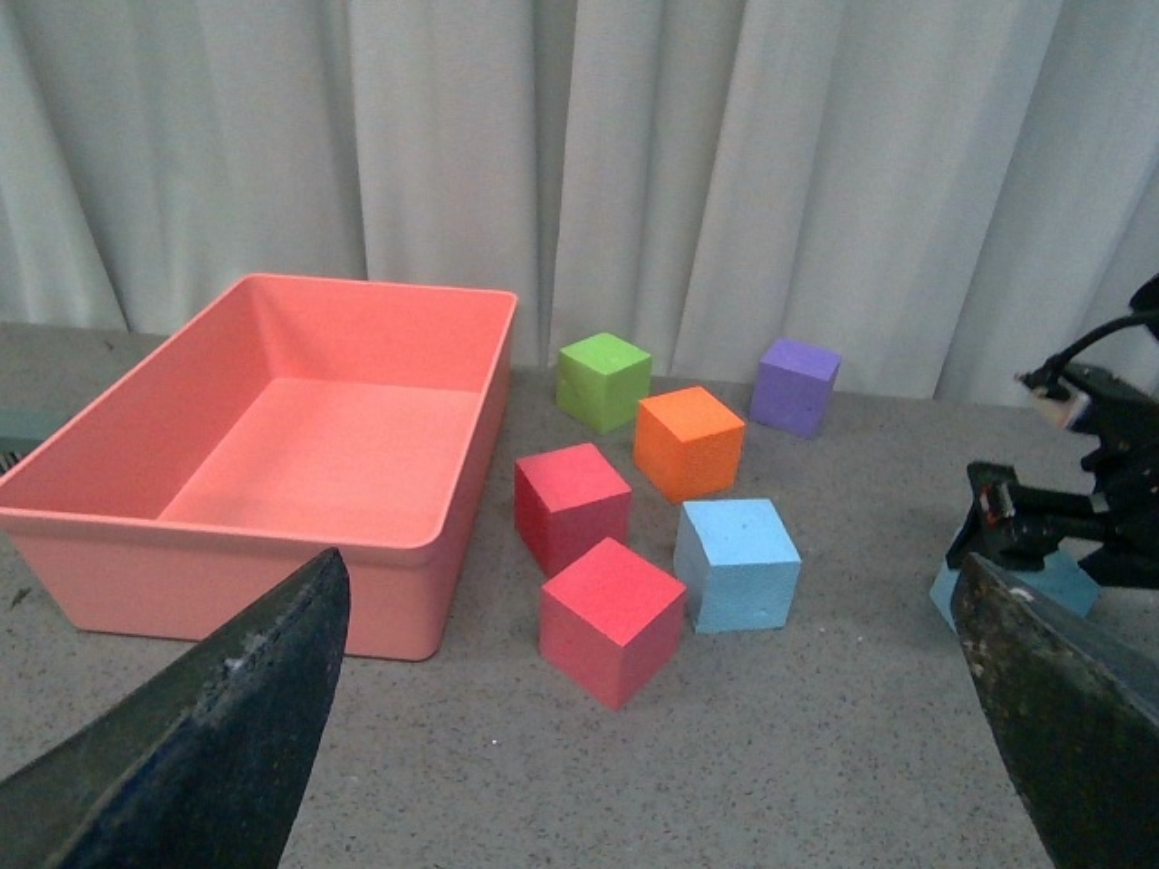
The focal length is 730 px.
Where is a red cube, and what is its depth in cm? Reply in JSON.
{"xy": [613, 607], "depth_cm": 39.4}
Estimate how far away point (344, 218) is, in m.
0.699
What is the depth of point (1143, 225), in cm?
63.7
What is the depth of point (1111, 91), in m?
0.576
